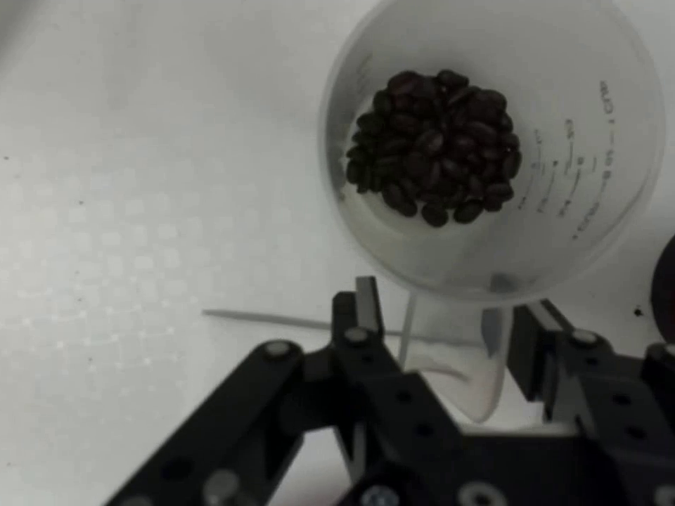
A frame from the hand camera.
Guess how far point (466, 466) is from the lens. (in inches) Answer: That's 3 inches.
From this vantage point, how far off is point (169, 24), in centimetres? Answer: Depth: 21 centimetres.
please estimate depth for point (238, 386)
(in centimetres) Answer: Its depth is about 11 centimetres.
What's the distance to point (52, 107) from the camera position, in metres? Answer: Looks like 0.21 metres.
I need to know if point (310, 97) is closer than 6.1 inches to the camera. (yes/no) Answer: no
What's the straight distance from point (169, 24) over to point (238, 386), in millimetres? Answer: About 160 millimetres apart.
